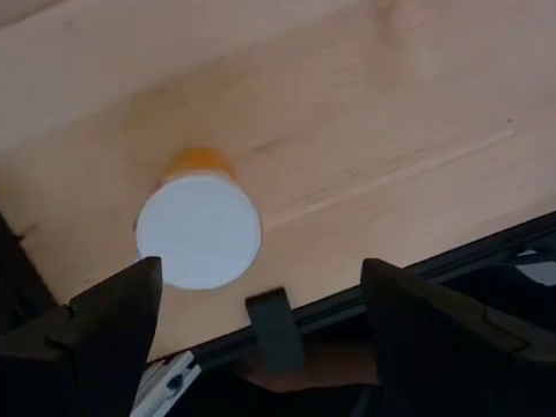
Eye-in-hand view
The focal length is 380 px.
Which statement about distance from the camera is false: the medicine bottle at <198, 229> is nearer or the black frame rail at <461, 261> is nearer? the black frame rail is nearer
If the camera rolled a half turn around its lens axis, which side of the image would the black frame rail at <461, 261> be on, right or left? left
Which of the black frame rail at <461, 261> or the medicine bottle at <198, 229> would a ball rolled straight from the camera at constant speed hit first, if aimed at each in turn? the medicine bottle
If the arm on the image's right takes whichever of the two is further right, which does it take, the black frame rail at <461, 261> or the medicine bottle at <198, 229>? the black frame rail
